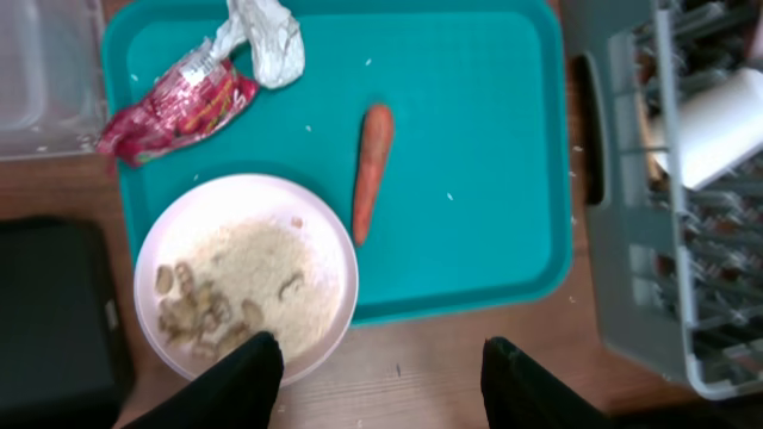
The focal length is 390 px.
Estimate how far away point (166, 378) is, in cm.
35.7
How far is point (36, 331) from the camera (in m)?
0.335
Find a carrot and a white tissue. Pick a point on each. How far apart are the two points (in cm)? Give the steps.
Carrot: at (377, 123), depth ≈ 34.1 cm
White tissue: at (260, 23), depth ≈ 29.7 cm
Gap across the image ≈ 11.2 cm
Depth gap = 34.1 − 29.7 = 4.4 cm
Distance = √(gap across the image² + depth gap²) = √(11.2² + 4.4²) = 12.0 cm
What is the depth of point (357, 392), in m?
0.386
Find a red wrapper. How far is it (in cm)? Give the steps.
Position in the image: (203, 93)
Opposite edges: (122, 159), (233, 66)
Size in pixels = √((233 − 122)² + (159 − 66)²) = 145 px
True size ≈ 11.8 cm
Depth = focal length × true size ÷ size in pixels = 390 × 11.8 ÷ 145 = 31.7 cm
